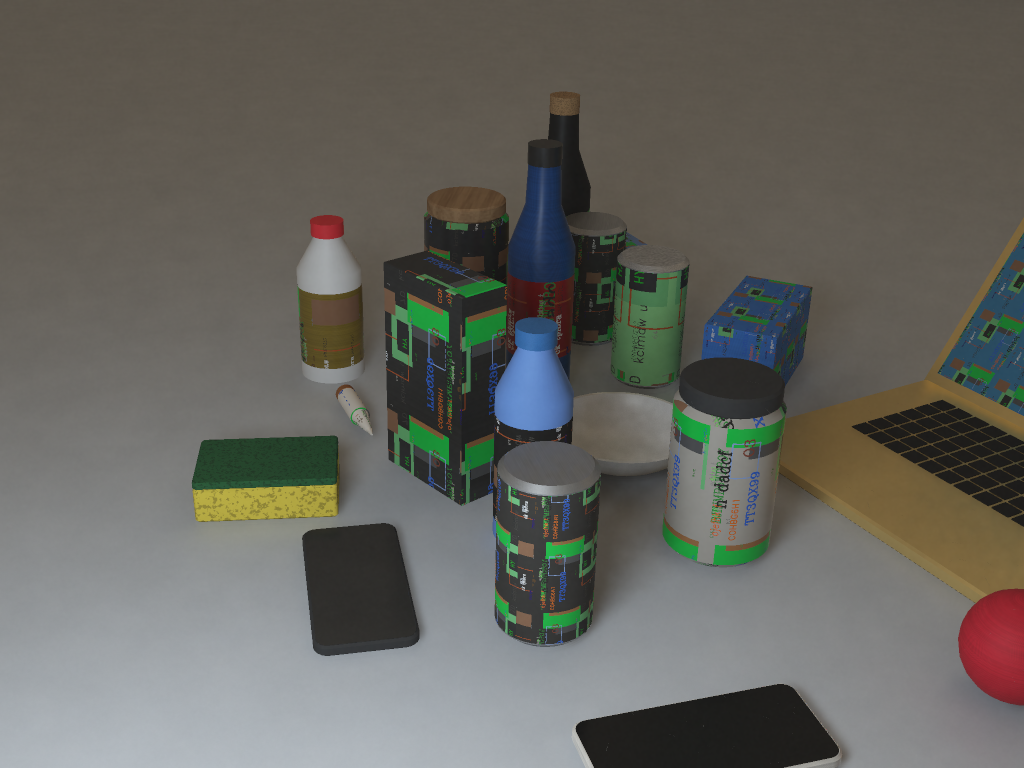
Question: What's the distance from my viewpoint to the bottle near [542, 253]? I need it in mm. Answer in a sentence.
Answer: The bottle near [542, 253] is at a depth of 1084 mm.

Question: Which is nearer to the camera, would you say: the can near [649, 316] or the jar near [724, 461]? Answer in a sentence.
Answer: Of the can near [649, 316] and the jar near [724, 461], the one in front from the camera's view is the jar.

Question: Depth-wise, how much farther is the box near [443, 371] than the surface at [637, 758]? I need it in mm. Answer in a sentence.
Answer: The camera's distance to the box near [443, 371] is greater than its distance to the surface at [637, 758] by 227 mm.

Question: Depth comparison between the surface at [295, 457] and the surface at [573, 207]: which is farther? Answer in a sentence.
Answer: Of the pair the surface at [295, 457] and the surface at [573, 207], the one farther out is the surface at [573, 207].

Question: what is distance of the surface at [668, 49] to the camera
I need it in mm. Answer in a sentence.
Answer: Measured from the camera, the surface at [668, 49] is 2681 mm away.

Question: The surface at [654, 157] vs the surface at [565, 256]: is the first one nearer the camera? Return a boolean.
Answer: false

